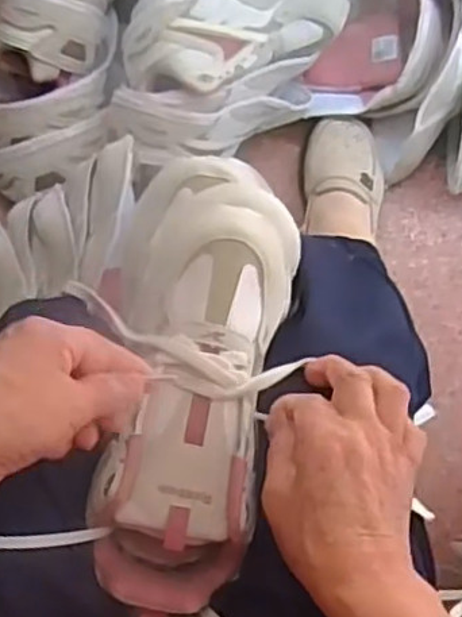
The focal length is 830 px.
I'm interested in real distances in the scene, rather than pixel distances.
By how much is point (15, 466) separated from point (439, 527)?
2.103ft

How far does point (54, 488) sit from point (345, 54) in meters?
0.699

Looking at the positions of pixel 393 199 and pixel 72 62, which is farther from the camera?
pixel 393 199

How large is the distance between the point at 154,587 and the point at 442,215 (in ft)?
2.066

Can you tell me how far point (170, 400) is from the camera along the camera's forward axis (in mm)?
455

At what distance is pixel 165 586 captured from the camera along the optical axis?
472 mm

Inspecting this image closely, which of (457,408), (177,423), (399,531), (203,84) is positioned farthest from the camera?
(457,408)

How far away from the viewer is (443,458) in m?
0.910

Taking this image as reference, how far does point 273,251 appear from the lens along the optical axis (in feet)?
1.638

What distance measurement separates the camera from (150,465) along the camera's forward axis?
17.49 inches

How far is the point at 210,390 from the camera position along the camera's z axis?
458 millimetres

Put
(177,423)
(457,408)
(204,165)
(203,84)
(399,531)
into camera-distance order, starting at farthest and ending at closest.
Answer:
(457,408) → (203,84) → (204,165) → (177,423) → (399,531)

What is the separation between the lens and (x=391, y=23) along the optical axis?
0.999m

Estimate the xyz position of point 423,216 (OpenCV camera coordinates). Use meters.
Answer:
(0.215, -0.101, 0.965)

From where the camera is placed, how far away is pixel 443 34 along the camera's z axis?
3.023 ft

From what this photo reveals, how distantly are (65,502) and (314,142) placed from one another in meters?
0.601

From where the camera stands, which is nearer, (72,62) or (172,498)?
(172,498)

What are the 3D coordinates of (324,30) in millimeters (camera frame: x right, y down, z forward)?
(94, -278, 884)

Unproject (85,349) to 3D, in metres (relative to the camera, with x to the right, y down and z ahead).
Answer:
(-0.070, 0.020, 0.401)

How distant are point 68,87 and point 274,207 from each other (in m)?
0.428

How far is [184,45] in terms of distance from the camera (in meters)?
0.784

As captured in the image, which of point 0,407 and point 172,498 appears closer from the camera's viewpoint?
point 0,407

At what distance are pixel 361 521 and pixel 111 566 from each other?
160mm
